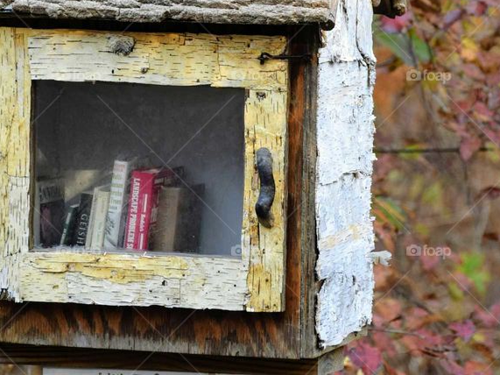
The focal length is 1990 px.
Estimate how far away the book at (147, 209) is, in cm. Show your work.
Endpoints: (153, 168), (129, 250)
Real size ≈ 19.6 cm
Apparent size = √((153 − 129)² + (250 − 168)²) = 85 px
Distance = focal length × real size / apparent size = 1990 × 19.6 / 85 = 458.9 cm
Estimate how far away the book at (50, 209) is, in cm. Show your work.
Endpoints: (50, 178), (52, 246)
Real size ≈ 15.8 cm
Apparent size = √((52 − 50)² + (246 − 178)²) = 68 px
Distance = focal length × real size / apparent size = 1990 × 15.8 / 68 = 462.4 cm
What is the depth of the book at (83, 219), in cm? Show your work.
Endpoints: (87, 191), (79, 246)
Real size ≈ 13.0 cm
Apparent size = √((87 − 79)² + (246 − 191)²) = 56 px
Distance = focal length × real size / apparent size = 1990 × 13.0 / 56 = 462.0 cm
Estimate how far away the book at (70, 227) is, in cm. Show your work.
Endpoints: (73, 204), (65, 246)
Real size ≈ 10.1 cm
Apparent size = √((73 − 65)² + (246 − 204)²) = 43 px
Distance = focal length × real size / apparent size = 1990 × 10.1 / 43 = 467.4 cm
